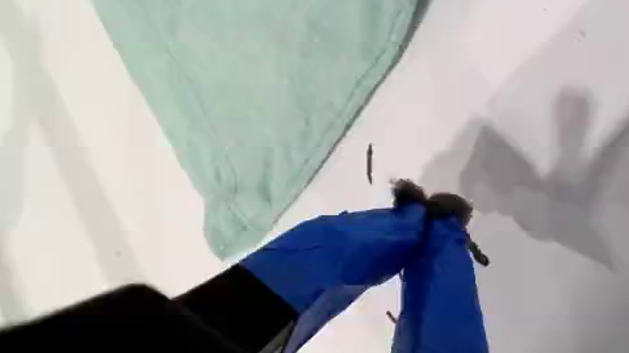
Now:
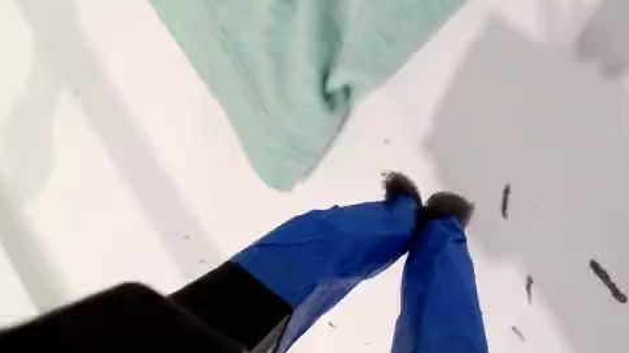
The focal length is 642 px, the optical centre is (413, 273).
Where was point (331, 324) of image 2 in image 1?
hidden
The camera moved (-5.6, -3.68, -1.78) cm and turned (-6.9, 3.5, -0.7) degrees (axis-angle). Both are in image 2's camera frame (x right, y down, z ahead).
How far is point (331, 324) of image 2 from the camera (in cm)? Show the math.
In image 1: hidden, so can't triangulate
Depth ≈ 27.2 cm
